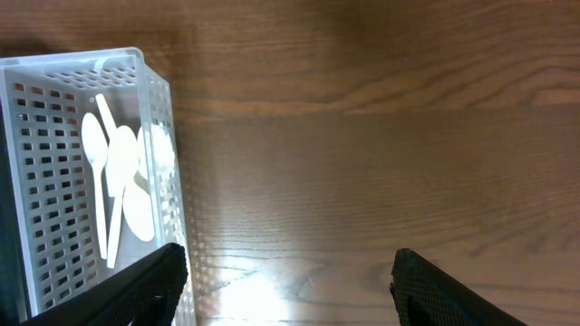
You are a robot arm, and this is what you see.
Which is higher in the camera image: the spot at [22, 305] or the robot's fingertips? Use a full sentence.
In the camera image, the robot's fingertips appear higher than the spot at [22, 305].
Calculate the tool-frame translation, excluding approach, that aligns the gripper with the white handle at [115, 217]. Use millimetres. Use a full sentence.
To line the gripper up with the white handle at [115, 217] in its own frame, it should move 198 mm left and 126 mm down.
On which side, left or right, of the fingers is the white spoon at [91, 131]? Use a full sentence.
The white spoon at [91, 131] is positioned to the gripper's left.
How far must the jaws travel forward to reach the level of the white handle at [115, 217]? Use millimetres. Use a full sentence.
The forward offset of the white handle at [115, 217] from the gripper's fingertips along the gripper's axis is 205 mm.
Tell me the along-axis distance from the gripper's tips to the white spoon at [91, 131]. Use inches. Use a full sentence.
To be level with the white spoon at [91, 131], the gripper must still advance 9.2 in.
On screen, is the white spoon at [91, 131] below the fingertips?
No.
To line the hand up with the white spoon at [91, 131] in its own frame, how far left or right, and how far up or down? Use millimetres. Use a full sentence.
The in-plane displacement from the gripper axis to the white spoon at [91, 131] amounts to 218 mm left and 33 mm down.
